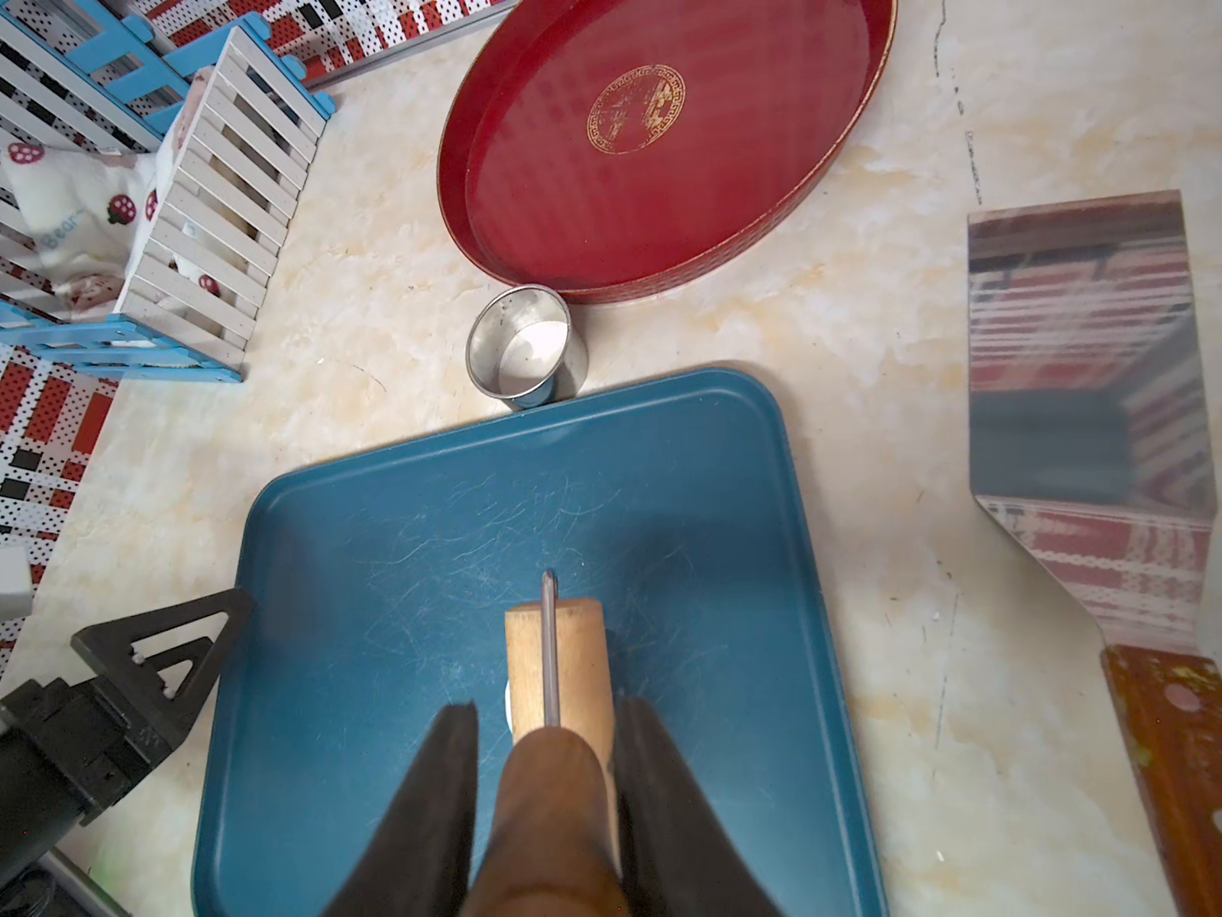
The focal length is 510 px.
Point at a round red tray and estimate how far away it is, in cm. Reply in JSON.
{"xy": [650, 125], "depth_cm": 35.6}
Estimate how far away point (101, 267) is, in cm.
56.1
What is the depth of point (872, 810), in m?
0.20
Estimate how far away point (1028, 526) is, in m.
0.21
